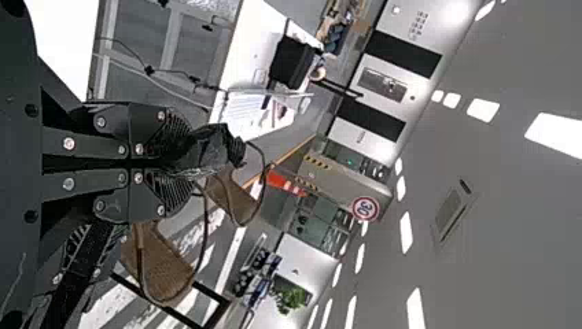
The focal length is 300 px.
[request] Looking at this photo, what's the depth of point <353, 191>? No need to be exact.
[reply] 8.1 m
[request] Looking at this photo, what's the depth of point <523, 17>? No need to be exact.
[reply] 4.9 m
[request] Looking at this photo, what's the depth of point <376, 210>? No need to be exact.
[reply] 4.8 m
